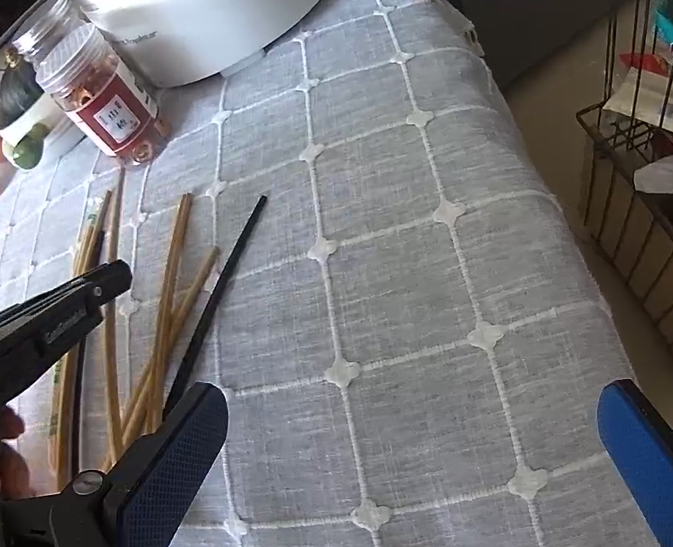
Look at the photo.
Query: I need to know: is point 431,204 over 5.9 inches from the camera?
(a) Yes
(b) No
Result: (a)
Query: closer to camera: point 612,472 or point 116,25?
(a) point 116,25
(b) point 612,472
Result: (b)
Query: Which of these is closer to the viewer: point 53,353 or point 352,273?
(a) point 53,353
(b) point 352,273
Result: (a)
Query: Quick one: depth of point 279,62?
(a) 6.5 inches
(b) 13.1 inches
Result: (b)
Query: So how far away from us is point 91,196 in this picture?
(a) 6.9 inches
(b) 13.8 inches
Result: (b)
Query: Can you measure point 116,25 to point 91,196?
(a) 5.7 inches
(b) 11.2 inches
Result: (a)
